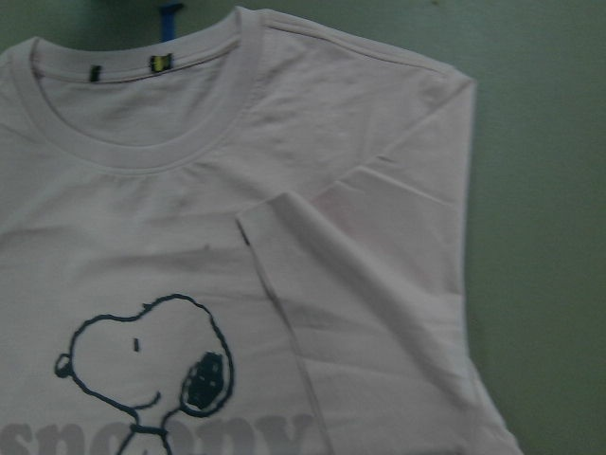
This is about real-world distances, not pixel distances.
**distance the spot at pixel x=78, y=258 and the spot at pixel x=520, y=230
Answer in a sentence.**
The spot at pixel x=78, y=258 and the spot at pixel x=520, y=230 sit about 28.8 centimetres from each other.

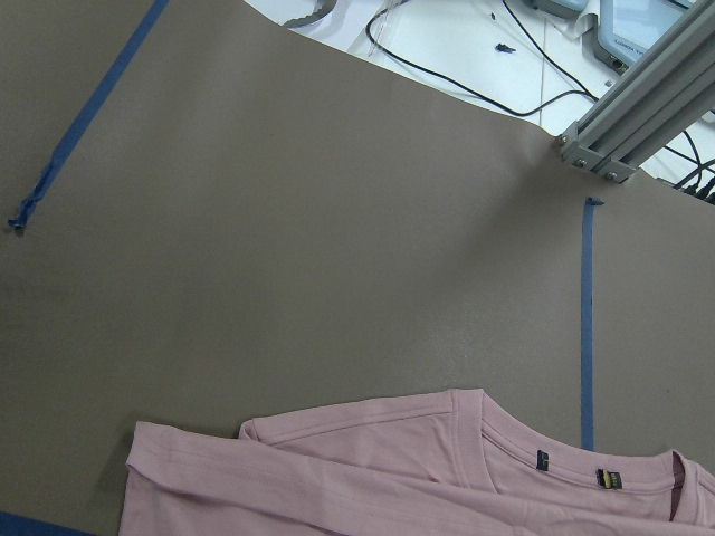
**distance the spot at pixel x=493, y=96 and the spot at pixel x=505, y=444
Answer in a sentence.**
The spot at pixel x=493, y=96 and the spot at pixel x=505, y=444 sit about 46.0 centimetres from each other.

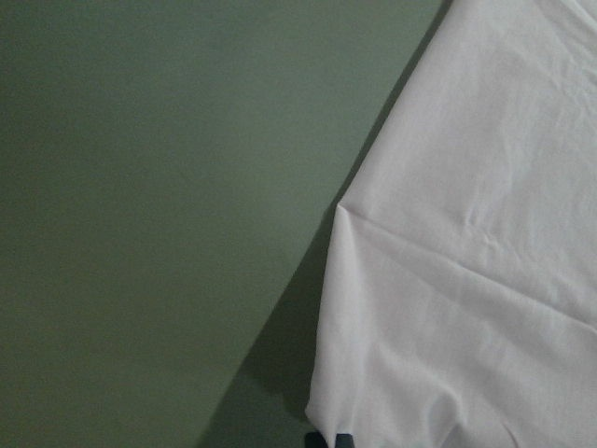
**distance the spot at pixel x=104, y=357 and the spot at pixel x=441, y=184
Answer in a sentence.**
The spot at pixel x=104, y=357 and the spot at pixel x=441, y=184 sit about 17.4 centimetres from each other.

